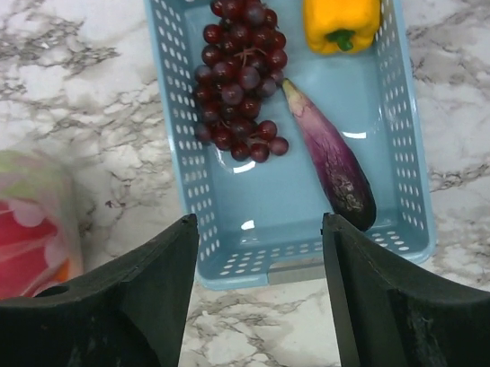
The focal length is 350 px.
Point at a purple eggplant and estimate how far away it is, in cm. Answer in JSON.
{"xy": [345, 184], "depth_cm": 33.8}
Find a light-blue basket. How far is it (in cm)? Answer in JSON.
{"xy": [259, 213], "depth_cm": 38.7}
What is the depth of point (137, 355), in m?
0.08
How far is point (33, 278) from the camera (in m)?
0.27
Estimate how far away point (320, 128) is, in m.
0.34
